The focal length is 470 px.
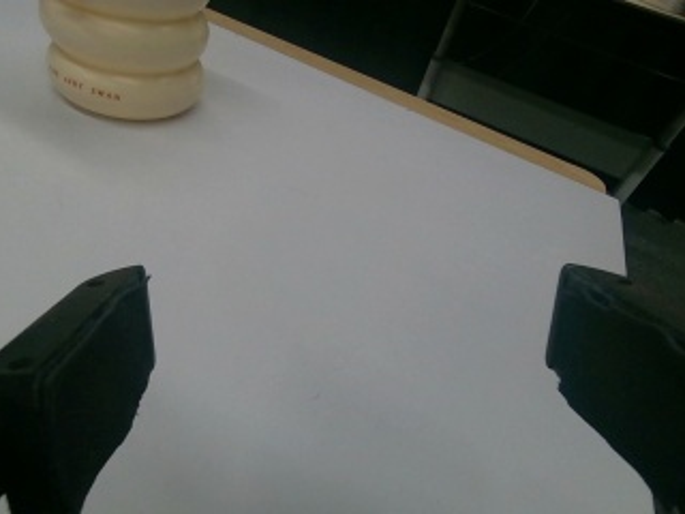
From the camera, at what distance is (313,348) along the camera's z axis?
20.9 cm

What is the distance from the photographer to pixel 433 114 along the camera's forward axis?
51.1cm

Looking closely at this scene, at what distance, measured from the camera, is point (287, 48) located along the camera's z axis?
55.2 centimetres

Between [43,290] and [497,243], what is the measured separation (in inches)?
10.43

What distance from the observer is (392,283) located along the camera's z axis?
0.257 m

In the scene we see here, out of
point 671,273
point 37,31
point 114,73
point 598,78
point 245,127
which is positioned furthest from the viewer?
point 671,273

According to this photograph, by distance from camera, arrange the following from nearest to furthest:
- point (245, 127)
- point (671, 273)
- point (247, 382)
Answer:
point (247, 382), point (245, 127), point (671, 273)

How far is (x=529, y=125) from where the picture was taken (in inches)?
68.18

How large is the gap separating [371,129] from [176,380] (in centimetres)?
28.4

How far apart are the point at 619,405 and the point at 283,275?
0.577 ft

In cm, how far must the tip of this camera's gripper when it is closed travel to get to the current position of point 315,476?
9.1

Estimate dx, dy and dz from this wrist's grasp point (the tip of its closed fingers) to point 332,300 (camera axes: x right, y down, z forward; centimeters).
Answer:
(-0.5, 1.5, 12.1)

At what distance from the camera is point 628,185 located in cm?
164.2

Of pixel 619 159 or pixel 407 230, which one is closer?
pixel 407 230

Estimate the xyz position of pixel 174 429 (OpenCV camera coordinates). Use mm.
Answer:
(-61, 62, 163)

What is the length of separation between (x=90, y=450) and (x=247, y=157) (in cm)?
26.3

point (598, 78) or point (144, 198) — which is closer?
point (144, 198)

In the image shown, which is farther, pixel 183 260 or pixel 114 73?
pixel 114 73

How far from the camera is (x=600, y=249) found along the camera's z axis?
1.151 feet

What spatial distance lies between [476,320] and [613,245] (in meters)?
0.175

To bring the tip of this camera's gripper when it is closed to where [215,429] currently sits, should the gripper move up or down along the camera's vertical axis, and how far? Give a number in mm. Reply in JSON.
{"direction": "down", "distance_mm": 57}

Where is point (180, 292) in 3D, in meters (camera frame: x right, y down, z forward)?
(-0.075, 0.016, 0.210)

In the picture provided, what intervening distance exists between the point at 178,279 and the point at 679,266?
2066 millimetres

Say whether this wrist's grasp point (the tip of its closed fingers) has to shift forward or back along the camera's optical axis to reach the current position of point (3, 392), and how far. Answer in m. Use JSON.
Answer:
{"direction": "back", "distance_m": 0.058}

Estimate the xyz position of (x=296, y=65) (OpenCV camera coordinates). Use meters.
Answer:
(-0.047, -0.192, 0.464)

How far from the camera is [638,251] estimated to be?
1811 millimetres

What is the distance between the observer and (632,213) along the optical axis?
79.88 inches
